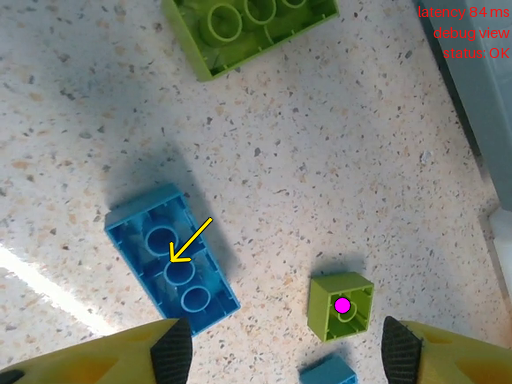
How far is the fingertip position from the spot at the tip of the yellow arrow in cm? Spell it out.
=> Seven centimetres
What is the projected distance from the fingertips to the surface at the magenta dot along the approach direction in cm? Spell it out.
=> Eight centimetres
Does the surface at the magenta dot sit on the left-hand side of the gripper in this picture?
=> Nope
